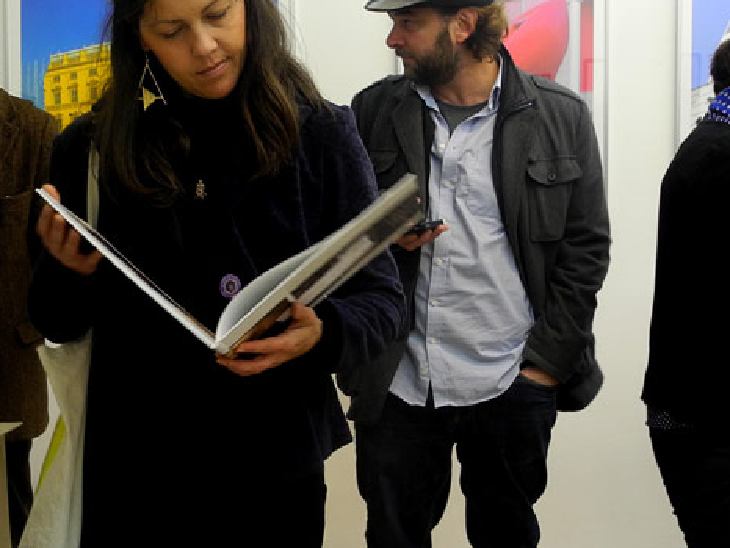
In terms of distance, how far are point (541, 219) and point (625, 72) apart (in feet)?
4.04

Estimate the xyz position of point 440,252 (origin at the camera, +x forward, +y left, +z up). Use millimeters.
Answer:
(2931, -175, 47)

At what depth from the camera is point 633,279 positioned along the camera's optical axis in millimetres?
4032

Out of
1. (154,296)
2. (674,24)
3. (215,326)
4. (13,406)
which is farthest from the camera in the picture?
(674,24)

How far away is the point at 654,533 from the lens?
410cm

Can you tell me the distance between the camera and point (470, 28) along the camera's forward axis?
2.90 meters

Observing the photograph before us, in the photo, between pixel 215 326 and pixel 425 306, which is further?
pixel 425 306

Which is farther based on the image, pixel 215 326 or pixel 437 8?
pixel 437 8

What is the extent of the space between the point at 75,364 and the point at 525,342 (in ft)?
4.60

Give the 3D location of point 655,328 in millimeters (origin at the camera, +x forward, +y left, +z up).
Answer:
(2574, -588, -113)

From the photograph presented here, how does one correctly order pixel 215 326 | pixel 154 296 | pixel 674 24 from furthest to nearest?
pixel 674 24, pixel 215 326, pixel 154 296

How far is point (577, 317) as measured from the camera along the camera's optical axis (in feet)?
9.58

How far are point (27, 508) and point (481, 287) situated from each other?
1.21 meters

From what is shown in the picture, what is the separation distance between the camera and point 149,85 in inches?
70.8

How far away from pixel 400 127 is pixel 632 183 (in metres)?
1.34

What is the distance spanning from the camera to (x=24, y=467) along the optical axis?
9.47 ft

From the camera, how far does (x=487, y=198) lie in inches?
116

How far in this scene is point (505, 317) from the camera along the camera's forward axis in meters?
2.93

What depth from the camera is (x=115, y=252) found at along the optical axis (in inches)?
59.8

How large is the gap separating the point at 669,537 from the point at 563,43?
64.1 inches

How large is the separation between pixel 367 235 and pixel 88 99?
2.79 m

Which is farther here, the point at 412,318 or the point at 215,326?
the point at 412,318

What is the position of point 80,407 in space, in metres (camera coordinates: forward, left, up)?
(1.78, 0.42, -0.20)
